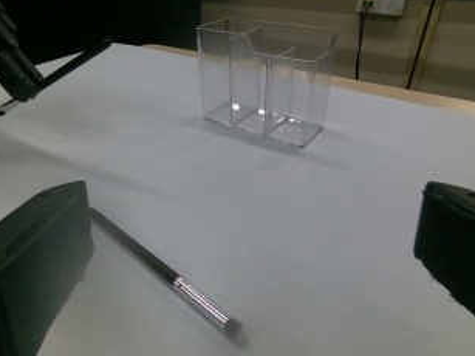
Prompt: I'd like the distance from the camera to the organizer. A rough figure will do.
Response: 30 centimeters or so.

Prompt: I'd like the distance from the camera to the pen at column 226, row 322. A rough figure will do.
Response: 18 centimeters or so.

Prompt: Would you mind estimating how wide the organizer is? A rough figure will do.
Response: Looks like 13 centimeters.

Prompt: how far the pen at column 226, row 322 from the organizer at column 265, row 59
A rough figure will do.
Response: roughly 22 centimeters

